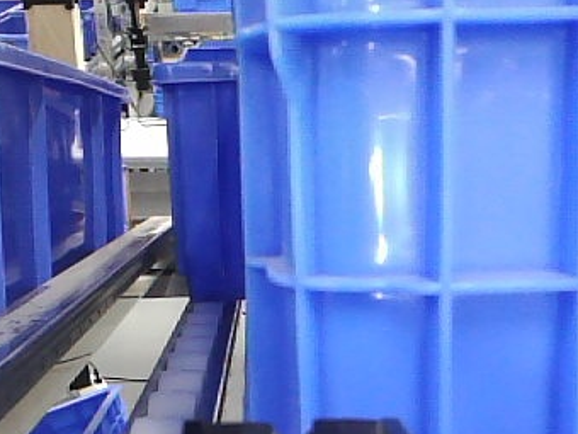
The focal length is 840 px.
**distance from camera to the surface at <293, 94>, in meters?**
roughly 0.189 meters

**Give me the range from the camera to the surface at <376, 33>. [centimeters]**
roughly 18.8 centimeters

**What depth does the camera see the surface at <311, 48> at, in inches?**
roughly 7.5 inches

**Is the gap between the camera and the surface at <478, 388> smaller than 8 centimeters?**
no

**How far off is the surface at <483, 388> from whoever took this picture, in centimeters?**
roughly 20.4 centimeters

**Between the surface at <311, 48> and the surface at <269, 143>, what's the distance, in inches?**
roughly 1.1 inches

